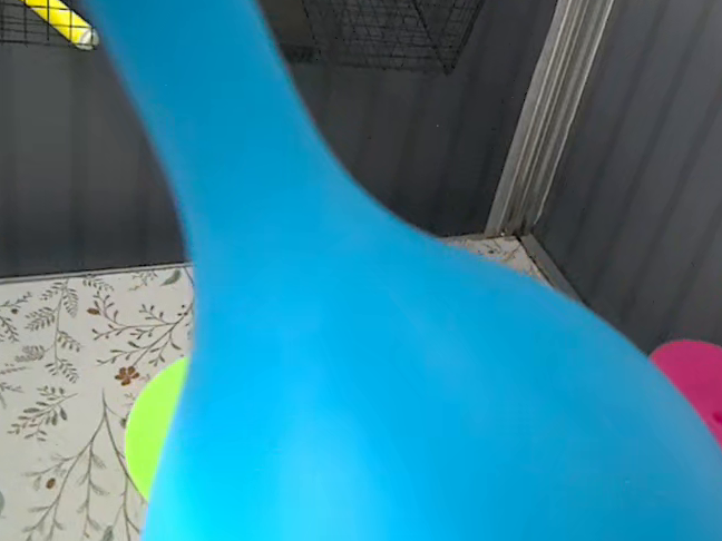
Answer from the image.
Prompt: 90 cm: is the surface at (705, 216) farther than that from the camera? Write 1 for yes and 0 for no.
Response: 0

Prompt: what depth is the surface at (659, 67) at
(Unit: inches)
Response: 29.0 in

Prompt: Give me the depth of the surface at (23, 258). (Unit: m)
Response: 0.810 m

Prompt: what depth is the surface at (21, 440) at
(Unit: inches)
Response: 24.9 in

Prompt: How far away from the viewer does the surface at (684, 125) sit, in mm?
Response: 711 mm

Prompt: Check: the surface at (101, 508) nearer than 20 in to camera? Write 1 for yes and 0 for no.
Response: 0

